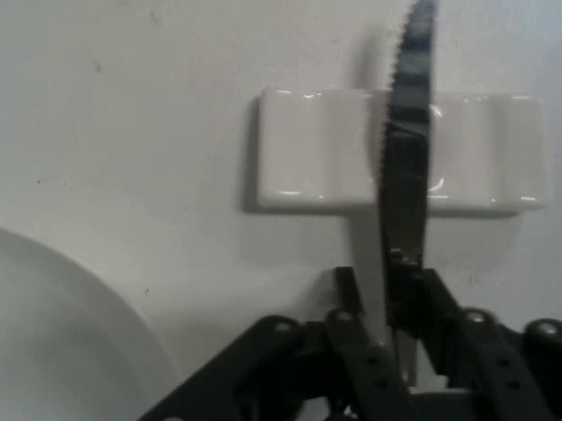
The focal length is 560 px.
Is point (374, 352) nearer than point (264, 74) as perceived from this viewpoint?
Yes

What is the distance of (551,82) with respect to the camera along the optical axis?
0.730ft

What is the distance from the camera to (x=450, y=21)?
220mm

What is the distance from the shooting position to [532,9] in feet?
0.728

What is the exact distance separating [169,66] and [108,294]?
0.087 meters

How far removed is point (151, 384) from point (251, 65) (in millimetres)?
122

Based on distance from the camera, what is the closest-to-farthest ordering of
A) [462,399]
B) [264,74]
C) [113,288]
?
[462,399]
[113,288]
[264,74]

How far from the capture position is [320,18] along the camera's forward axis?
21.6 cm

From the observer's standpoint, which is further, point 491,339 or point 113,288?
point 113,288

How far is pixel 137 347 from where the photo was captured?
191mm

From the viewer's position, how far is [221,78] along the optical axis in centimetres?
21.2

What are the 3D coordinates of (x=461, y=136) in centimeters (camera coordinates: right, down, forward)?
(6.5, -2.7, 20.3)

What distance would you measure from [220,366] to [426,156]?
0.360 ft

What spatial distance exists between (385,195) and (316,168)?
0.086 feet

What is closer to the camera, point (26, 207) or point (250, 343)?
point (250, 343)

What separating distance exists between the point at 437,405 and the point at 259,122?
0.125m

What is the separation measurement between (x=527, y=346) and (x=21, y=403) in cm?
16.9

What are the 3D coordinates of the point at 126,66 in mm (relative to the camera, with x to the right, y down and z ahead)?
(-57, -54, 210)

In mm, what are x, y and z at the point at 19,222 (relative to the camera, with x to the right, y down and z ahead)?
(-95, 5, 206)

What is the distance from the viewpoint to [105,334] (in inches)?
7.69

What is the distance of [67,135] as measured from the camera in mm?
208

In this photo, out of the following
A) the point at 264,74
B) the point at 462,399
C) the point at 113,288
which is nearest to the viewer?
the point at 462,399

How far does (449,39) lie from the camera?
0.720ft
